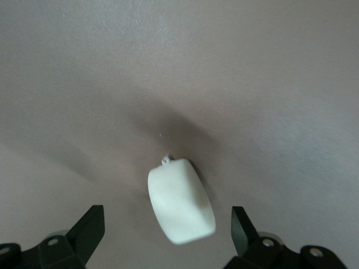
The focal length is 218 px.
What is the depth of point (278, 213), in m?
0.193
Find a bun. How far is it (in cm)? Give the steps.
Position in the image: (181, 201)
Edge pixels: (163, 158), (194, 240)
Size in pixels = √((194 − 163)² + (240 − 158)²) = 88 px
Actual size ≈ 6.9 cm
Distance from the camera = focal length × actual size ÷ size in pixels = 218 × 6.9 ÷ 88 = 17.1 cm
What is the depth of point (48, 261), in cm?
8.7
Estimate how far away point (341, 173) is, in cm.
18.0
